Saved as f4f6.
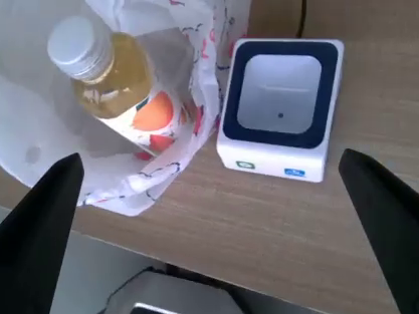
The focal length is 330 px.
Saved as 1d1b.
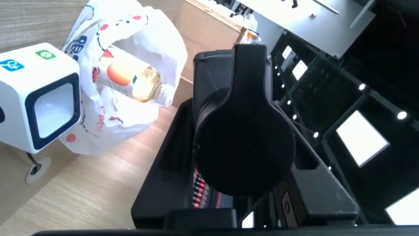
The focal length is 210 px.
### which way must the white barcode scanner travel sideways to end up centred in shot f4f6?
Left.

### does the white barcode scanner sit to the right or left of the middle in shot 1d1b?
Left.

